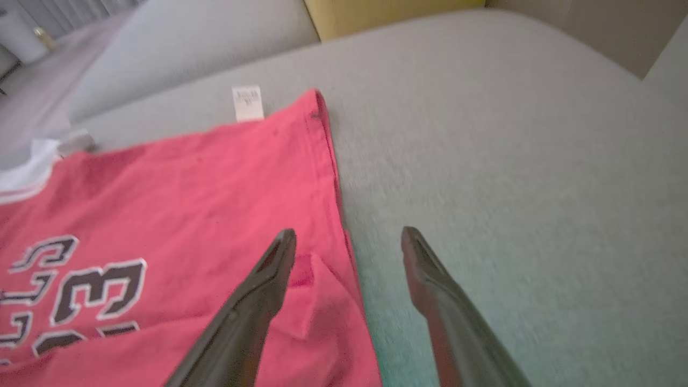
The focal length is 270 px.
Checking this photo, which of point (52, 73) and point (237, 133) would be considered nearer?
point (237, 133)

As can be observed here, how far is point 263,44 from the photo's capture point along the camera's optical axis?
1.647ft

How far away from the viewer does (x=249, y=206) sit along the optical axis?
7.60 inches

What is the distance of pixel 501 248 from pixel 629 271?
0.066m

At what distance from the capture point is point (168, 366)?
0.145 meters

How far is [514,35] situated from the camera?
0.993 feet

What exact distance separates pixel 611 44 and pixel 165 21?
2.901ft

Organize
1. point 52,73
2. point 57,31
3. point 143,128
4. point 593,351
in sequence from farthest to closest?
point 57,31
point 52,73
point 143,128
point 593,351

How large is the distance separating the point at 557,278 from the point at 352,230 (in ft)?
0.397

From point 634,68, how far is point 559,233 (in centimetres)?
50.3

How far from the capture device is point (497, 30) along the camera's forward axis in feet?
1.034

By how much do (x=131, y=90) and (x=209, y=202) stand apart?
1.631 feet

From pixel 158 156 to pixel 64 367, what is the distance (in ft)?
0.568

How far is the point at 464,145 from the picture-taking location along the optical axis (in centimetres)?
20.5

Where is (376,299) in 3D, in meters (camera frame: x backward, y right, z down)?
(-0.156, 0.019, 0.050)

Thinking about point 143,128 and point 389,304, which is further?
point 143,128

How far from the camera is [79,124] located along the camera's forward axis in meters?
0.363

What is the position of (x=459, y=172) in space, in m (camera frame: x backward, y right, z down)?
(-0.192, 0.083, -0.031)

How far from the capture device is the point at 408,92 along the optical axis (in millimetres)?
254

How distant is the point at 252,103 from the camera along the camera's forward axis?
25.4 centimetres

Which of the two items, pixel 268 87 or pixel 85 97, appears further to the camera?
pixel 85 97

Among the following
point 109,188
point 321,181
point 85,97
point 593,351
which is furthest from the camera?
point 85,97

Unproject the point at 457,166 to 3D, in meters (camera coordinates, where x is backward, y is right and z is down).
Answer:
(-0.195, 0.084, -0.036)
